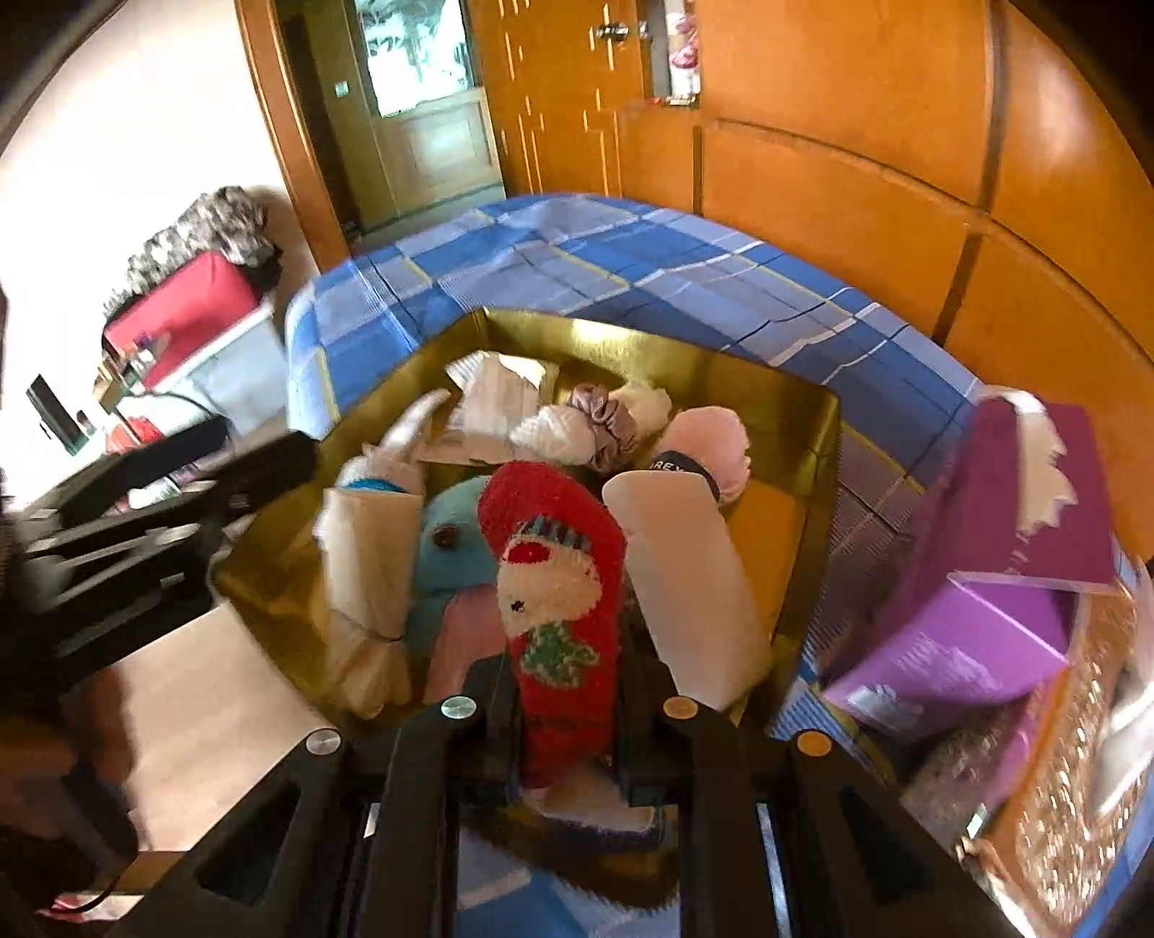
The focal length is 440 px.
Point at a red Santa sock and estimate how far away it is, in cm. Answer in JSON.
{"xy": [559, 545], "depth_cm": 10.4}
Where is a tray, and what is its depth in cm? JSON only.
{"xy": [270, 574], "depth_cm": 23.6}
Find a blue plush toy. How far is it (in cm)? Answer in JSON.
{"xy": [454, 558], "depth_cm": 16.9}
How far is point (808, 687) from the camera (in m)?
0.177
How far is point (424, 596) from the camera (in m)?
0.189
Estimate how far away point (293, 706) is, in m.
0.197
